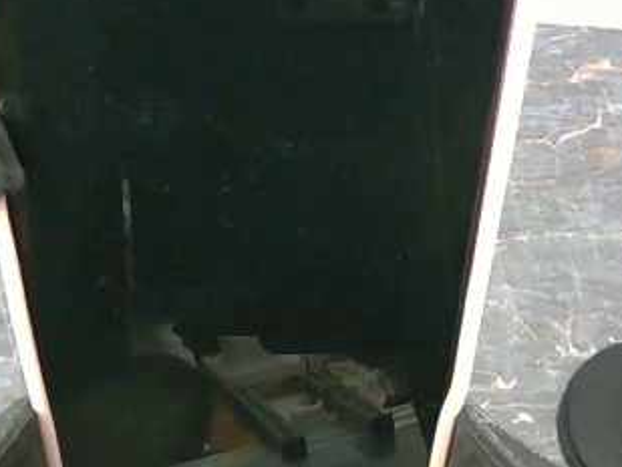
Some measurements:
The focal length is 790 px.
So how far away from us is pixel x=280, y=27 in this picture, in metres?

approx. 0.103 m

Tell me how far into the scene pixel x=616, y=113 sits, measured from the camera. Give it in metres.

approx. 0.590 m

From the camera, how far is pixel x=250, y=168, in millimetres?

approx. 112 mm

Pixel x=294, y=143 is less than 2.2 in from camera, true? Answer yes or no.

no

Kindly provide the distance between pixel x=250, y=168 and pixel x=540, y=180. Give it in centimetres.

approx. 47.8 cm

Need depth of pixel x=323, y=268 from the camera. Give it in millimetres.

approx. 121 mm

